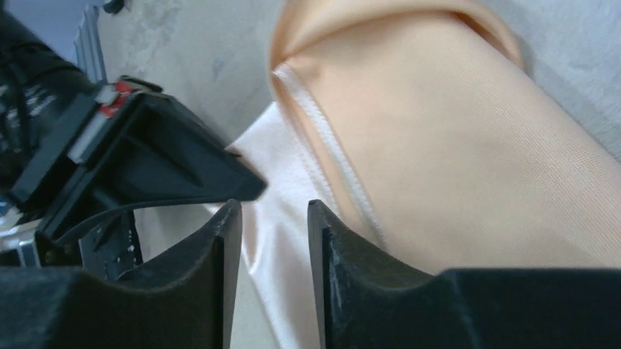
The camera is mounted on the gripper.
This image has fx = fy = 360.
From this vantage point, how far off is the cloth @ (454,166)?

14 cm

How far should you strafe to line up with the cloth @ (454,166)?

7 cm right

